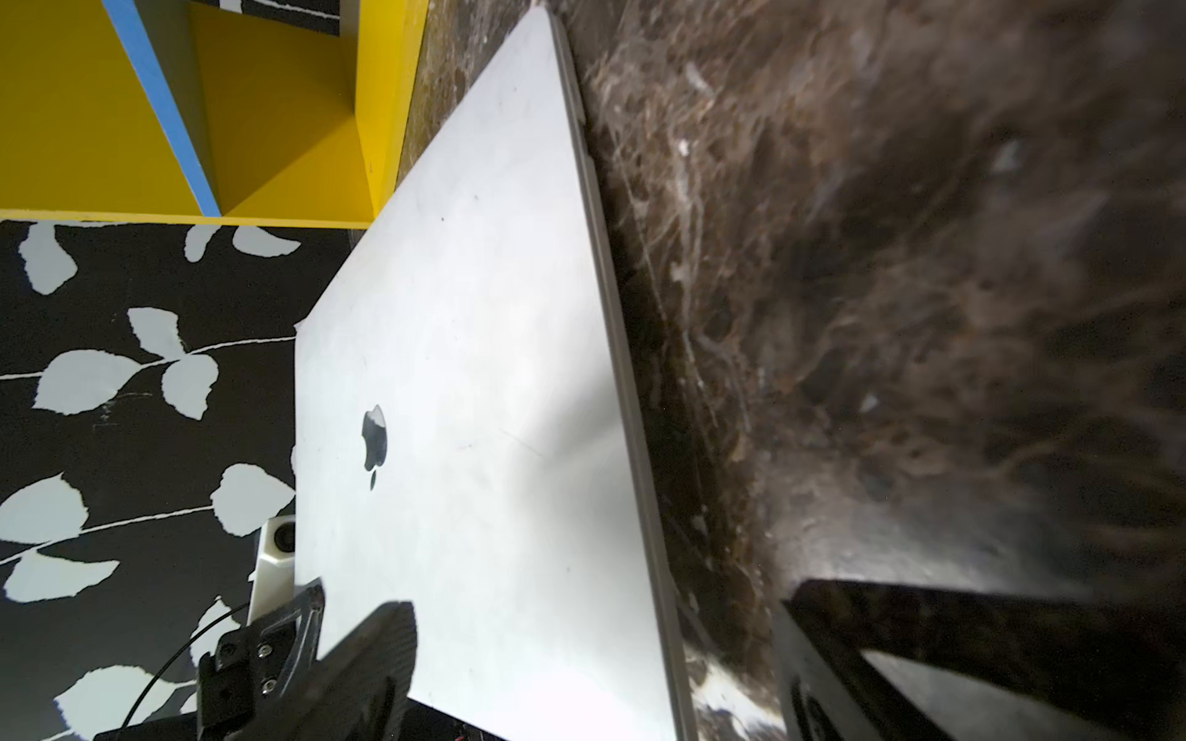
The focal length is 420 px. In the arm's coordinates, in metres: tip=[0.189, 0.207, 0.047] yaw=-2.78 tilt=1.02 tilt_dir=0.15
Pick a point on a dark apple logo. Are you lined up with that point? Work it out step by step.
Dark apple logo: at (372, 420)
Where the gripper would land, going straight down: (635, 594)
Offset right in the picture ≈ -0.180 m
Offset up in the picture ≈ -0.009 m, after correcting for the viewing angle (in raw pixels, the point is above the landing spot)
Picture right, in the arm's axes = (cos(yaw), sin(yaw)) = (cos(-2.78), sin(-2.78)) = (-0.935, -0.354)
Picture up, in the arm's axes = (-sin(yaw), cos(yaw)) = (0.354, -0.935)
Move = offset right · picture right + offset up · picture up = -0.180 · (-0.935, -0.354) + (-0.009) · (0.354, -0.935) = (0.165, 0.072) m
Target = tip + move = (0.189, 0.207) + (0.165, 0.072) = (0.354, 0.279) m
Distance to move = √(0.165² + 0.072²) = 0.180 m
Lined up (within 0.02 m)? 0.180 ≥ 0.02, so no
